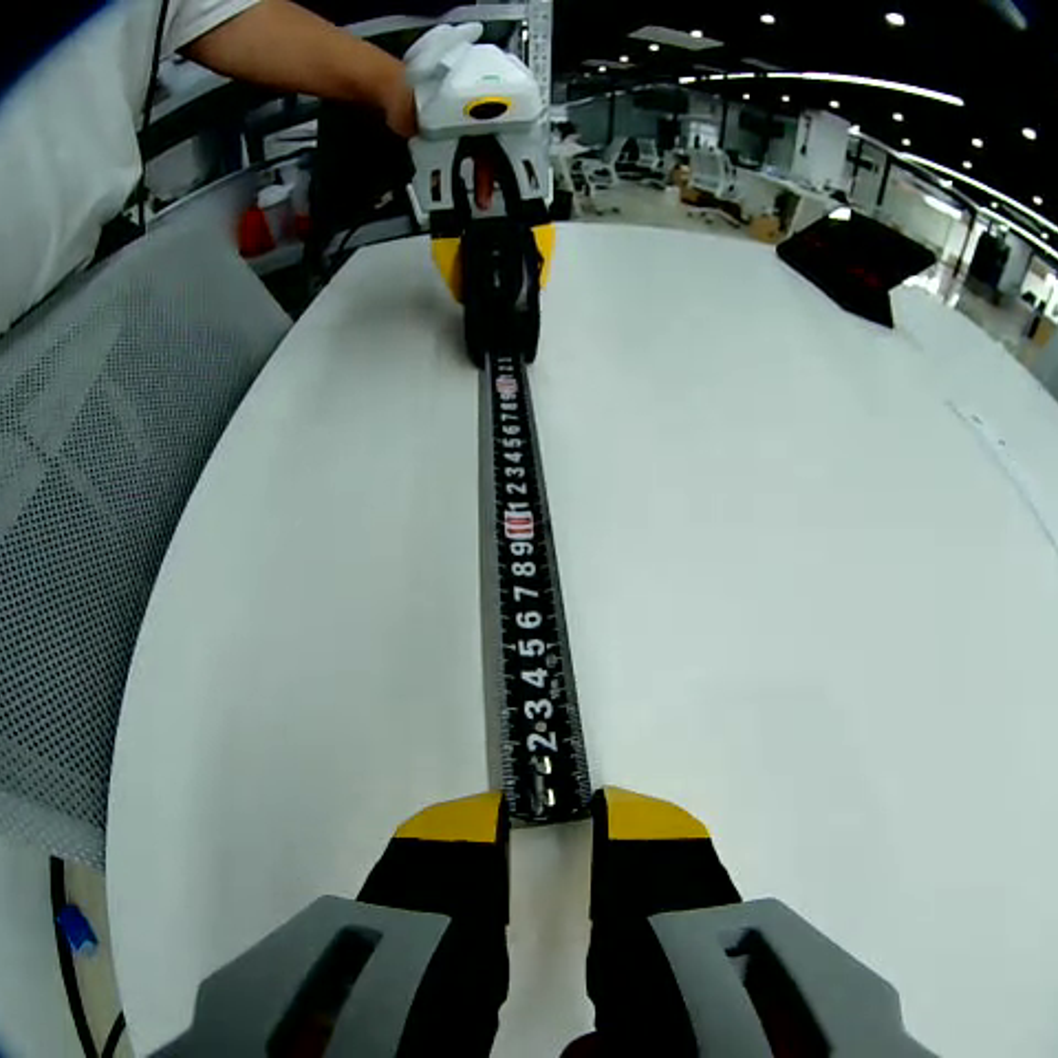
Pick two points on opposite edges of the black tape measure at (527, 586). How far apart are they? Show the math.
Actual size: about 2.6 cm
Edges: (485, 593), (559, 582)
Size in pixels = sqrt((559 - 485)^2 + (593 - 582)^2) = 75 px
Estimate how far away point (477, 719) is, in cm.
13.9
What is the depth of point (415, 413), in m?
0.234
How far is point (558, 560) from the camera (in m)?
0.176
